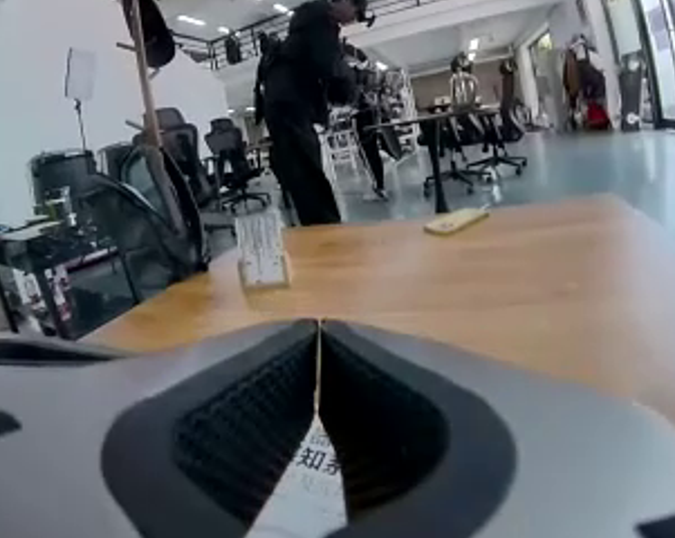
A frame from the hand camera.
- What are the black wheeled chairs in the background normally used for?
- Sitting at a desk
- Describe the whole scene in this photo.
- A gripper with dark, ridged fingers is at the bottom of the view, in front of a wooden tabletop holding a small white upright item and a flat yellowish item. Behind it is a bright indoor space with office chairs, desks and a glossy floor. A person in dark clothes stands in the background.
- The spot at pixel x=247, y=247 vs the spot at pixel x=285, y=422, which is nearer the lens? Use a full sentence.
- In the comparison between the spot at pixel x=247, y=247 and the spot at pixel x=285, y=422, the closer to the camera is the spot at pixel x=285, y=422.
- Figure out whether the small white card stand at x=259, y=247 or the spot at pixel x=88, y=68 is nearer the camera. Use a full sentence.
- Of the two, the spot at pixel x=88, y=68 and the small white card stand at x=259, y=247, the one nearest the camera is the small white card stand at x=259, y=247.
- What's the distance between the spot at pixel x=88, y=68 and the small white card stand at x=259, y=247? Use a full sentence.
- The straight-line distance between the spot at pixel x=88, y=68 and the small white card stand at x=259, y=247 is 2.69 m.
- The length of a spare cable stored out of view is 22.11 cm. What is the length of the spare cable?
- 22.11 cm
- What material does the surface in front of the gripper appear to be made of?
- Light brown wood
